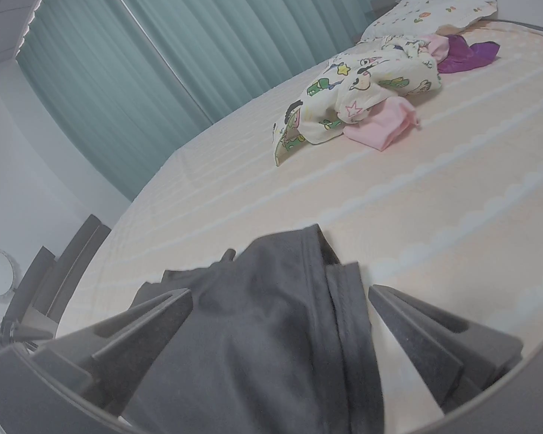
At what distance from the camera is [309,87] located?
28.9cm

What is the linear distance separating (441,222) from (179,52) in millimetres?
1816

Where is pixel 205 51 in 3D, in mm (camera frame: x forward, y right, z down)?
(1109, -517, -1237)

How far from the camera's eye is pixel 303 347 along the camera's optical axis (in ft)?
0.39

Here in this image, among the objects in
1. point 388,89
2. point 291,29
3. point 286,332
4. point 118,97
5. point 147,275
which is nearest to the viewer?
point 286,332

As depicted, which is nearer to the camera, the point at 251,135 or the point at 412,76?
the point at 412,76

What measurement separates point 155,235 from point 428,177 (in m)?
0.53

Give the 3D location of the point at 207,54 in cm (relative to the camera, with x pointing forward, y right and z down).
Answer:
(112.8, -50.5, -122.1)

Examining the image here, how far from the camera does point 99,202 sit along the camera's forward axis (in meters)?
1.80

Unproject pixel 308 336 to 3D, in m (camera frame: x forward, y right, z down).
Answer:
(0.124, 0.025, 0.084)

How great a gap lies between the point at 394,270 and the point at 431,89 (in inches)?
12.17

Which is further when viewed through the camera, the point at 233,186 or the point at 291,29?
the point at 291,29

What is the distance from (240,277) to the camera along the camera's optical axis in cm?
18.1

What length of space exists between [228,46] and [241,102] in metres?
0.46

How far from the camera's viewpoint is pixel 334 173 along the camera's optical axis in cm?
24.0

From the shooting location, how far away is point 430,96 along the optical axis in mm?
224

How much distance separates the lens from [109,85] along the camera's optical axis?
119.9 centimetres

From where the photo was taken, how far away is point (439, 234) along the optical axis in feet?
0.41

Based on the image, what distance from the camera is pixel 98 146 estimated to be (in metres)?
1.63

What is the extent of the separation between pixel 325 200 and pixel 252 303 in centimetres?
13.5

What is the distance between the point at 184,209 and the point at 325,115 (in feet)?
1.19

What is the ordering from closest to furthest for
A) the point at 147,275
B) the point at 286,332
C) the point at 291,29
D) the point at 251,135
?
the point at 286,332
the point at 147,275
the point at 251,135
the point at 291,29
